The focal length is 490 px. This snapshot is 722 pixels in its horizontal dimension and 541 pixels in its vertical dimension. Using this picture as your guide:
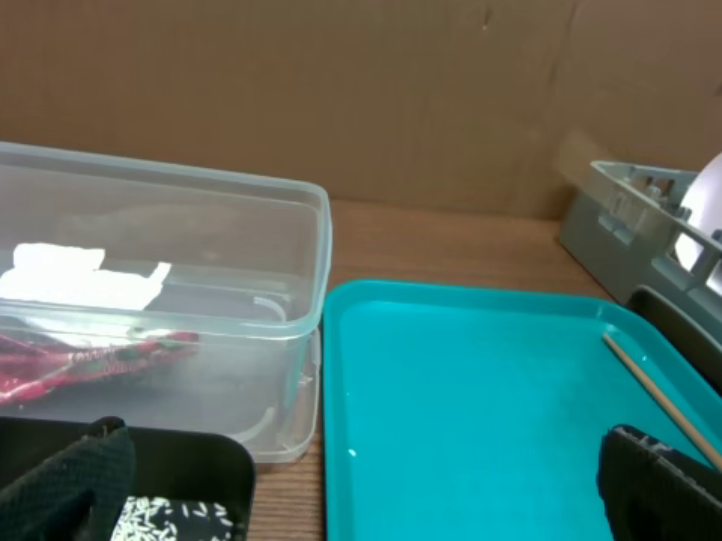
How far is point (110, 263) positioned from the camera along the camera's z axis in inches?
15.50

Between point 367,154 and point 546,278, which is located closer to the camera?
point 546,278

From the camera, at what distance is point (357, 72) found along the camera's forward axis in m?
0.55

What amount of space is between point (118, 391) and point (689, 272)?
1.508ft

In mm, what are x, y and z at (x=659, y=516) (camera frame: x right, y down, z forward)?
(48, 40, 77)

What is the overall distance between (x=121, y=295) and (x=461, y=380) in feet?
0.78

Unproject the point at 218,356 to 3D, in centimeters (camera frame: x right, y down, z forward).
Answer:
(-6.9, 4.2, 23.9)

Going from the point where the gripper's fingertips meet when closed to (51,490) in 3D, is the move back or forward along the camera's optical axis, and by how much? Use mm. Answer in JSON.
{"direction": "back", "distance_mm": 23}

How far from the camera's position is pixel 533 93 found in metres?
0.58

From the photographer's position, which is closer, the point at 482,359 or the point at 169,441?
the point at 169,441

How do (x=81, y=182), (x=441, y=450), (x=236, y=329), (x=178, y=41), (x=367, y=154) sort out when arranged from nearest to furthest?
(x=236, y=329) → (x=441, y=450) → (x=81, y=182) → (x=178, y=41) → (x=367, y=154)

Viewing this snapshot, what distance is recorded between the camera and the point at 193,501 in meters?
0.25

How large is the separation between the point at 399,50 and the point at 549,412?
406mm

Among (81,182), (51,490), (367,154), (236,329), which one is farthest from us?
(367,154)

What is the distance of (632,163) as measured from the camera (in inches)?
25.22

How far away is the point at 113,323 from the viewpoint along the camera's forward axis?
0.723 feet

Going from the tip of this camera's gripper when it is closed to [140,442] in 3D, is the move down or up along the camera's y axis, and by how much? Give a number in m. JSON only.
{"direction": "down", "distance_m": 0.048}

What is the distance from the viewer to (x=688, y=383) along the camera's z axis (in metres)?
0.38

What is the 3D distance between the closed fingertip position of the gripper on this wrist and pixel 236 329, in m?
0.14

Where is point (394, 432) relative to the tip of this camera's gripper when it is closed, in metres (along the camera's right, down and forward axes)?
(0.021, 0.069, 0.215)

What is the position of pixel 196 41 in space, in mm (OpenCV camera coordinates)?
(-173, -242, 515)

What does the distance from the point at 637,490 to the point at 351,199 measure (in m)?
0.56

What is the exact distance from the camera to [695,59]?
0.58 metres

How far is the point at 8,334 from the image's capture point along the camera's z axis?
222 mm

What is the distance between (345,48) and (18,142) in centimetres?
38.4

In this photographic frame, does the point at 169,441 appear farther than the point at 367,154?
No

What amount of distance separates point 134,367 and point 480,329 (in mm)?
278
